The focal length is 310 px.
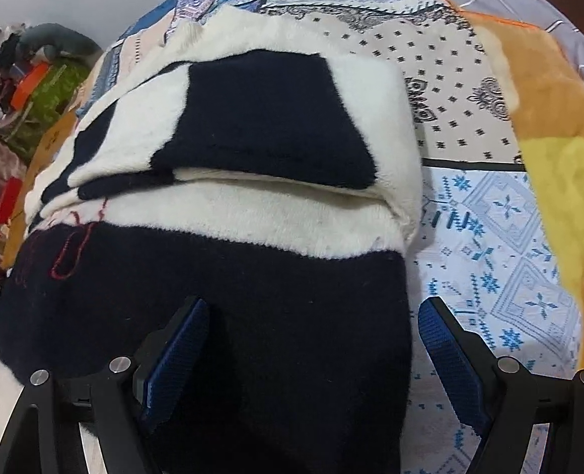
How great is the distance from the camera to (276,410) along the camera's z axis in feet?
0.301

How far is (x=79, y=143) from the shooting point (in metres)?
0.288

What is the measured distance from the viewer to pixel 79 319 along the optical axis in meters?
0.111

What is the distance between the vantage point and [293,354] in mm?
102

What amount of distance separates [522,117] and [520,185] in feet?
0.230

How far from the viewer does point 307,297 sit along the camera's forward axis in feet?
0.378

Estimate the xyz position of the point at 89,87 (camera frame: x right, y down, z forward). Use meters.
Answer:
(-0.553, -0.389, 0.632)

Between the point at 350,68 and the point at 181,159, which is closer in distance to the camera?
the point at 181,159

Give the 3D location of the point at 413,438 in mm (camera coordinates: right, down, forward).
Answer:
(45, 78, 94)

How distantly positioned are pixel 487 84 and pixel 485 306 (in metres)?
0.197

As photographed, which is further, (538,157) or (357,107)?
(538,157)

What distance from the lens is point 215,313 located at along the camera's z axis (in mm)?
110

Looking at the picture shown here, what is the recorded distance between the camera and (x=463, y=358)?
2.81 inches

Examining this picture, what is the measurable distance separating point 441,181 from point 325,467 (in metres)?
0.180

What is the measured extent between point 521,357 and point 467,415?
8.1 cm

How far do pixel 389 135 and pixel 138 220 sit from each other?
0.133m

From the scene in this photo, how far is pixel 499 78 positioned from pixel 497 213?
0.139m

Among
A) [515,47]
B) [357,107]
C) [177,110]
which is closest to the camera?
[357,107]

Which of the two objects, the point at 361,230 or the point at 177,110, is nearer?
the point at 361,230

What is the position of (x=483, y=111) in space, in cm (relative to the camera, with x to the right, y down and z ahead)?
(15.4, -10.1, 20.2)

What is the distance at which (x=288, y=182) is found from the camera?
0.145m

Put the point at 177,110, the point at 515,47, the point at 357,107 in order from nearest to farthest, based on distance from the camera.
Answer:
the point at 357,107 → the point at 177,110 → the point at 515,47

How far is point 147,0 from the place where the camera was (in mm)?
1106
